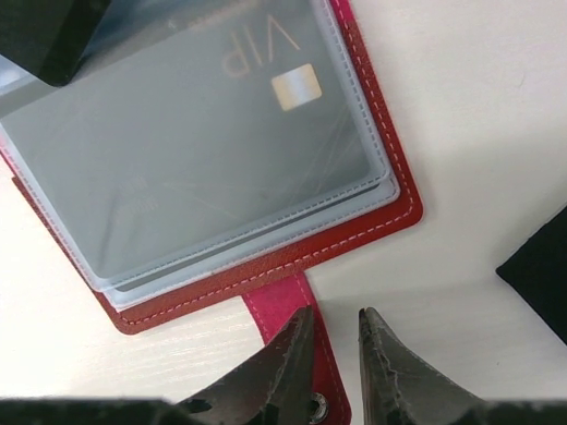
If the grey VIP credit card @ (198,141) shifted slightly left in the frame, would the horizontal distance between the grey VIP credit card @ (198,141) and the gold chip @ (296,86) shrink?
No.
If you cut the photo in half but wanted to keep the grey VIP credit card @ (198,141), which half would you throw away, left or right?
Right.
